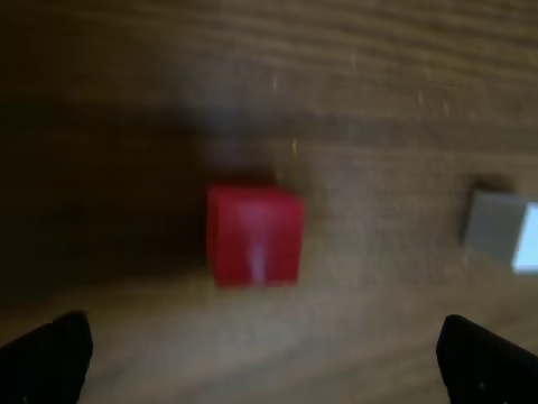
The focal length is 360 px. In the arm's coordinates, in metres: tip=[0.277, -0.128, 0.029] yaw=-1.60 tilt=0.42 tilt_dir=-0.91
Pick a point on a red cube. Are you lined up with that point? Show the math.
Red cube: pixel (253, 235)
Spot straight below the gripper: (230, 275)
Error right in the picture ≈ 0.002 m
Error up in the picture ≈ 0.023 m
Picture right, in the arm's axes = (cos(yaw), sin(yaw)) = (cos(-1.60), sin(-1.60)) = (-0.029, -1.000)
Picture up, in the arm's axes = (-sin(yaw), cos(yaw)) = (1.000, -0.029)
Move = error right * picture right + error up * picture up = 0.002 * (-0.029, -1.000) + 0.023 * (1.000, -0.029) = (0.023, -0.003) m
New position = tip + move = (0.277, -0.128) + (0.023, -0.003) = (0.300, -0.131) m
Length of the move = sqrt(0.023^2 + (-0.003)^2) = 0.023 m
Lined up (within 0.02 m)? 0.023 >= 0.02, so no
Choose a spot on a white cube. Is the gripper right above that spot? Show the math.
White cube: pixel (523, 229)
Spot straight below the gripper: (230, 275)
Error right in the picture ≈ 0.107 m
Error up in the picture ≈ 0.018 m
Picture right, in the arm's axes = (cos(yaw), sin(yaw)) = (cos(-1.60), sin(-1.60)) = (-0.029, -1.000)
Picture up, in the arm's axes = (-sin(yaw), cos(yaw)) = (1.000, -0.029)
Move = error right * picture right + error up * picture up = 0.107 * (-0.029, -1.000) + 0.018 * (1.000, -0.029) = (0.015, -0.108) m
New position = tip + move = (0.277, -0.128) + (0.015, -0.108) = (0.292, -0.236) m
Length of the move = sqrt(0.015^2 + (-0.108)^2) = 0.109 m
Lined up (within 0.02 m)? 0.109 >= 0.02, so no
